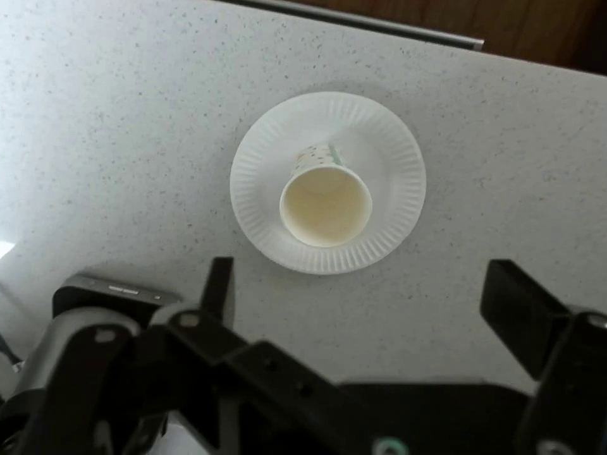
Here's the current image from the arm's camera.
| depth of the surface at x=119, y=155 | 527 millimeters |
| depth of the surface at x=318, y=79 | 495 millimeters |
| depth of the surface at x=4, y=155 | 525 millimeters |
